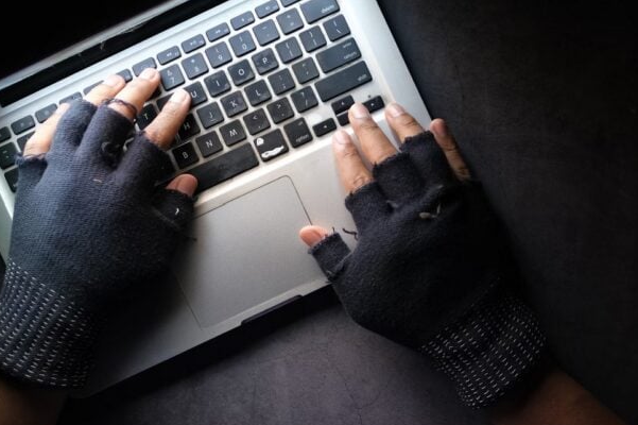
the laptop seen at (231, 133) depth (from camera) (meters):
0.476
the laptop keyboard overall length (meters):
0.269
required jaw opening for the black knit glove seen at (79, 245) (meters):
0.107
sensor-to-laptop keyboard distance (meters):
0.477
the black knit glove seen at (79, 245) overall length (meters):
0.195
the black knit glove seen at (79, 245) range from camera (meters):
0.464
